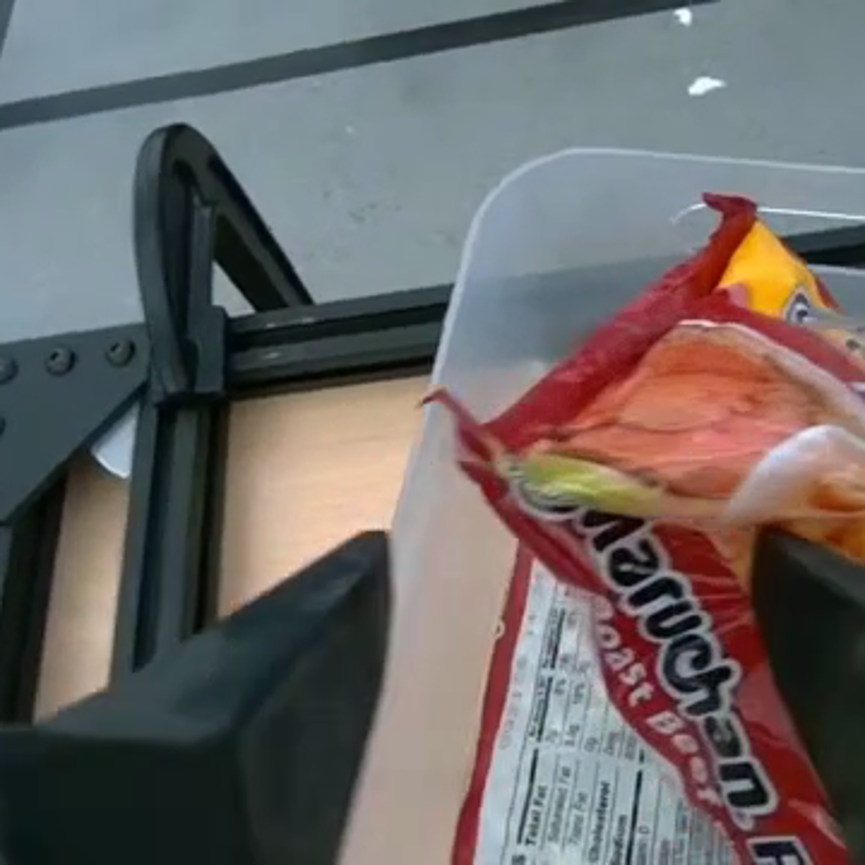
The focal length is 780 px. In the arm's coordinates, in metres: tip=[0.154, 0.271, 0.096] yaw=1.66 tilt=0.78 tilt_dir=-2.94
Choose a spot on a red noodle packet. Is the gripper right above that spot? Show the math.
Red noodle packet: pixel (693, 553)
Where the gripper would land: (579, 586)
Gap right in the picture ~ 0.016 m
Gap up in the picture ~ 0.004 m
Picture right, in the arm's axes = (cos(yaw), sin(yaw)) = (cos(1.66), sin(1.66)) = (-0.089, 0.996)
Picture up, in the arm's axes = (-sin(yaw), cos(yaw)) = (-0.996, -0.089)
Move = gap right * picture right + gap up * picture up = 0.016 * (-0.089, 0.996) + 0.004 * (-0.996, -0.089) = (-0.005, 0.016) m
New position = tip + move = (0.154, 0.271) + (-0.005, 0.016) = (0.149, 0.287) m
Length of the move = sqrt((-0.005)**2 + 0.016**2) = 0.017 m
Lined up (within 0.02 m)? 0.017 < 0.02, so yes
